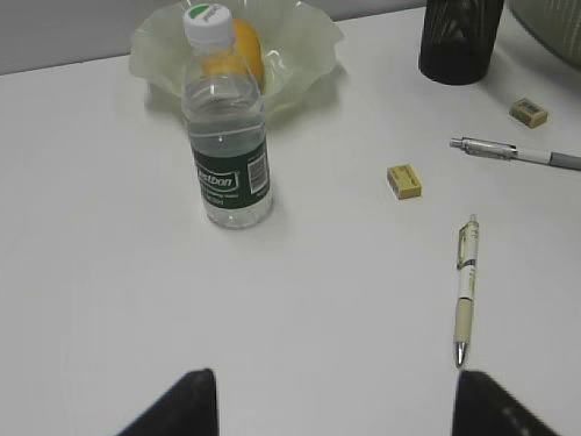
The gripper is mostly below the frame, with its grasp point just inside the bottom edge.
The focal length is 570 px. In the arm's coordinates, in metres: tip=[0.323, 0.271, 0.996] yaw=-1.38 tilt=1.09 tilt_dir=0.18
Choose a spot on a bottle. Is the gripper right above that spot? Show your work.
Bottle: pixel (221, 99)
Spot straight below the gripper: below the picture
Gap right in the picture ≈ -0.073 m
Gap up in the picture ≈ 0.294 m
Picture right, in the arm's axes = (cos(yaw), sin(yaw)) = (cos(-1.38), sin(-1.38)) = (0.190, -0.982)
Picture up, in the arm's axes = (-sin(yaw), cos(yaw)) = (0.982, 0.190)
Move = gap right * picture right + gap up * picture up = -0.073 * (0.190, -0.982) + 0.294 * (0.982, 0.190) = (0.275, 0.128) m
Goal = tip + move = (0.323, 0.271) + (0.275, 0.128) = (0.598, 0.399) m
Length of the move = sqrt(0.275^2 + 0.128^2) = 0.303 m
Lined up (within 0.02 m)? 0.303 >= 0.02, so no
